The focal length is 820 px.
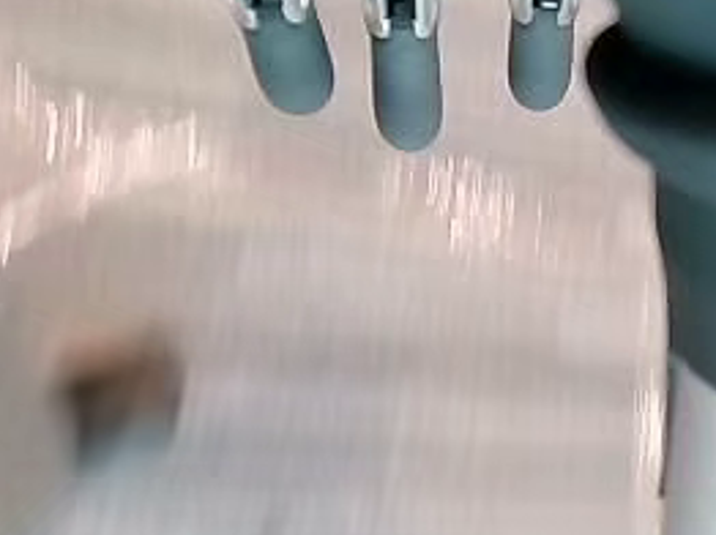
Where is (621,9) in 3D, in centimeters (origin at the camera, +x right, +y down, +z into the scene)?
(1.9, -1.9, 5.8)

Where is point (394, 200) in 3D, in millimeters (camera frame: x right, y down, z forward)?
(29, -50, 620)

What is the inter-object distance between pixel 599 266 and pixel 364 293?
19.8 cm

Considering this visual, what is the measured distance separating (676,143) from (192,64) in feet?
1.895

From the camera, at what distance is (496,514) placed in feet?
1.955

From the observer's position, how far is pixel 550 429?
0.617m

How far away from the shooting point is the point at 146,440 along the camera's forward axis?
55.1cm

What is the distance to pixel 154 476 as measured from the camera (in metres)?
0.550

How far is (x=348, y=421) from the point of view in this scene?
1.914 ft

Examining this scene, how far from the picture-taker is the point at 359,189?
61.4cm

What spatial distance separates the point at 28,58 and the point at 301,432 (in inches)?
11.48

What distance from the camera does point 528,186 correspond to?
25.56 inches

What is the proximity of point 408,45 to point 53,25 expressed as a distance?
1.520 feet

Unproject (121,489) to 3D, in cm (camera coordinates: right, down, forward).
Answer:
(-13.9, 13.6, 54.4)

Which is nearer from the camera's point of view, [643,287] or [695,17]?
[695,17]

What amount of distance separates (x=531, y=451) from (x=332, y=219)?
0.748 ft

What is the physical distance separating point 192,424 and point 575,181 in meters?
0.344

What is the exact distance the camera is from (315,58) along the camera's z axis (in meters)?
0.176

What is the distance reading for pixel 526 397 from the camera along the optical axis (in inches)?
24.29
